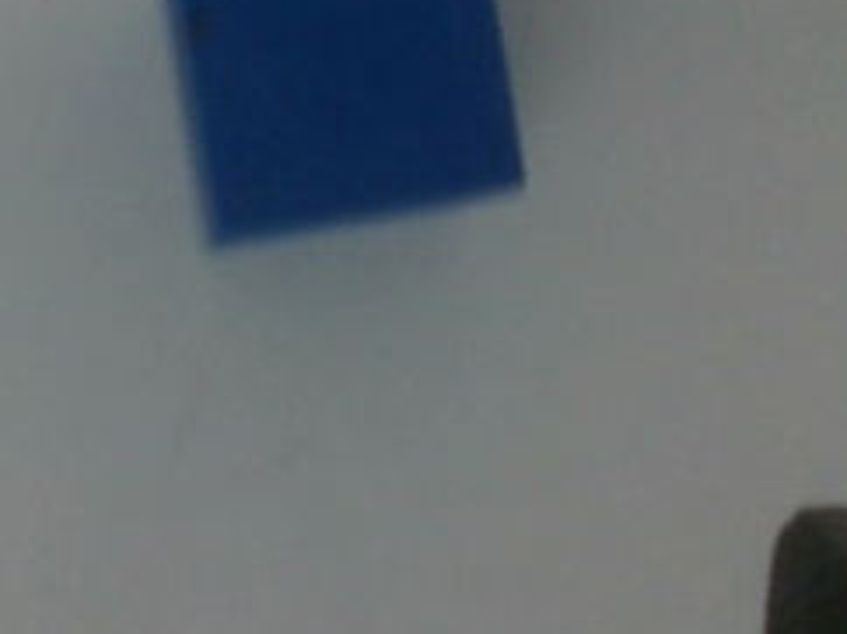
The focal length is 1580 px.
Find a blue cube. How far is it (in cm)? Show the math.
Location: (334, 15)
Endpoints: (182, 84), (499, 30)
Apparent span = √((499 − 182)² + (84 − 30)²) = 322 px
Actual span ≈ 5.3 cm
Distance from the camera = focal length × actual span ÷ apparent span = 1580 × 5.3 ÷ 322 = 26.0 cm
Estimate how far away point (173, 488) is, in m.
0.30
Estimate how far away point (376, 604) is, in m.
0.30
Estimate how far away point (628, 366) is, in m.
0.31
